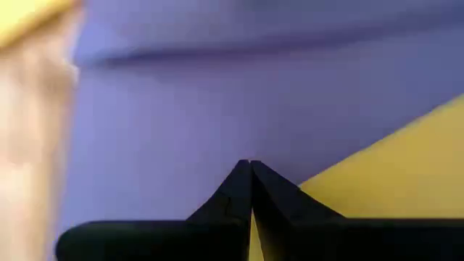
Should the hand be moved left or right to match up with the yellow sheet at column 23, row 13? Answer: Left, no doubt.
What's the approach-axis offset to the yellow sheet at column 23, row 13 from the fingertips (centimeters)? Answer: Roughly 15.5 cm.
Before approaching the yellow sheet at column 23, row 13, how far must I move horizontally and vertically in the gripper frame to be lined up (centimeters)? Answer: Move 21.3 cm left and 8.4 cm up.
